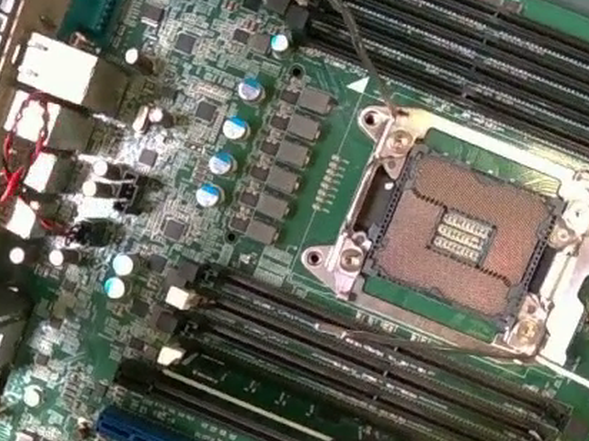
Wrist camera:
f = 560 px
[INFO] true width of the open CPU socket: 3.4 inches
